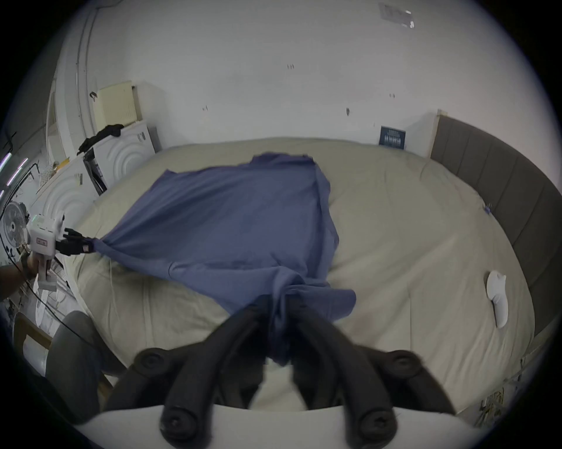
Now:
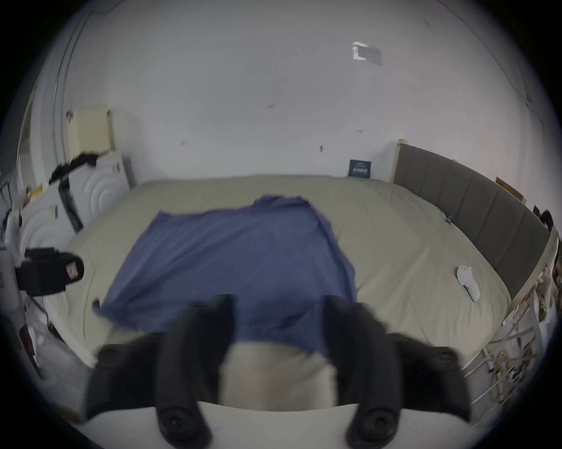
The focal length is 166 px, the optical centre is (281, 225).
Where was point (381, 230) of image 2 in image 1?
[398, 201]
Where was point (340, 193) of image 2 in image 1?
[360, 157]
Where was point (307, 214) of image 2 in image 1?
[306, 173]
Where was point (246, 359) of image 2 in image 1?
[169, 311]
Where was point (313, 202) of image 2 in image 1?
[318, 161]
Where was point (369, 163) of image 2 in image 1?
[403, 133]
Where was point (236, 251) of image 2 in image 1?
[214, 204]
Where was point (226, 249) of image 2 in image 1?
[205, 202]
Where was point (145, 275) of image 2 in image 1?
[134, 224]
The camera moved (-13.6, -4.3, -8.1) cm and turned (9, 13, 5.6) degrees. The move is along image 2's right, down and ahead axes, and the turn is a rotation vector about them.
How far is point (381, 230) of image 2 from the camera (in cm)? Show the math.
Match in image 1: (398, 201)
Lens distortion: too large to triangulate
Estimated depth ≈ 51.3 cm
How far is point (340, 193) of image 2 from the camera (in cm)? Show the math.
Match in image 1: (360, 157)
Lens distortion: too large to triangulate
Estimated depth ≈ 78.4 cm
